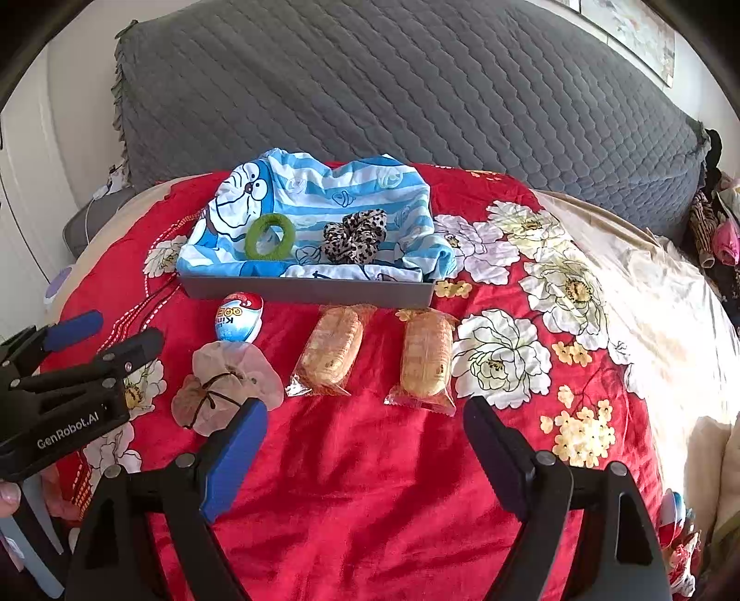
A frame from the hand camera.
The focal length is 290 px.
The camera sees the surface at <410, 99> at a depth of nineteen inches.
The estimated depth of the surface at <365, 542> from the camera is six inches.
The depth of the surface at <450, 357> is nine inches.
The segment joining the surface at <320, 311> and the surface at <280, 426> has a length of five inches.
